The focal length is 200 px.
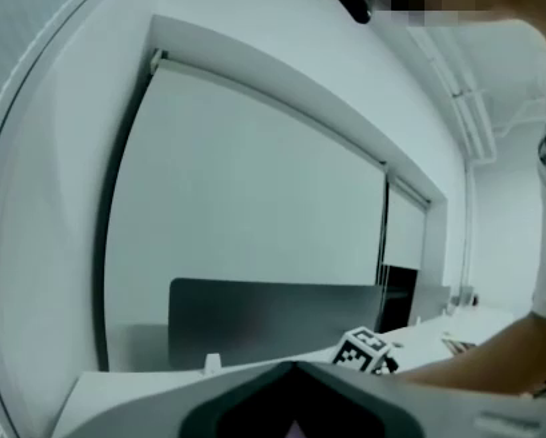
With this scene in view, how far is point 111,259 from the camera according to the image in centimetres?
50.8

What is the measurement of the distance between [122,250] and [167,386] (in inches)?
16.03

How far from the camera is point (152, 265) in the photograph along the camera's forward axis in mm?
569

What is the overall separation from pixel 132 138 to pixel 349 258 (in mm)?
1053

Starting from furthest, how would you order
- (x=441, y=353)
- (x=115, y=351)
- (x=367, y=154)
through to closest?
(x=367, y=154)
(x=441, y=353)
(x=115, y=351)

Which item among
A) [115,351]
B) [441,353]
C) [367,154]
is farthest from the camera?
[367,154]

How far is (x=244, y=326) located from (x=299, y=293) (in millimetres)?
197

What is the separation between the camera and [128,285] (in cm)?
52.2

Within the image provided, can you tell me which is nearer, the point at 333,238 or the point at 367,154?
the point at 333,238

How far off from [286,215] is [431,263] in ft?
5.29

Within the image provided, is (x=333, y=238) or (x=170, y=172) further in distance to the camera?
(x=333, y=238)

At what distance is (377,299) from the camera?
785 millimetres

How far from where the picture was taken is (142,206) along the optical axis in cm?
57.9

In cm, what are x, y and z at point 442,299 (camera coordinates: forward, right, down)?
(120.0, 134.8, 57.7)

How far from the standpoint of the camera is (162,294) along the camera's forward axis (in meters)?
0.57

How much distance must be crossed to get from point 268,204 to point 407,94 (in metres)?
1.52

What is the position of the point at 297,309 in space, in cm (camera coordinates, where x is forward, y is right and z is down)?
(57.6, 7.4, 27.7)

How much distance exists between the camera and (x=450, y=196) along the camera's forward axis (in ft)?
5.35

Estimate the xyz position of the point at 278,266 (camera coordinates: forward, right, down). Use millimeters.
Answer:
(786, 21, 188)

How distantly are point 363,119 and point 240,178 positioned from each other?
27.28 inches

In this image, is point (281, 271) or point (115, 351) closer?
point (115, 351)

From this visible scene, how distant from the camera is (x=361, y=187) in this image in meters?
1.11

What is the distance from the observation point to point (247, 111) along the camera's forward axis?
2.647 ft
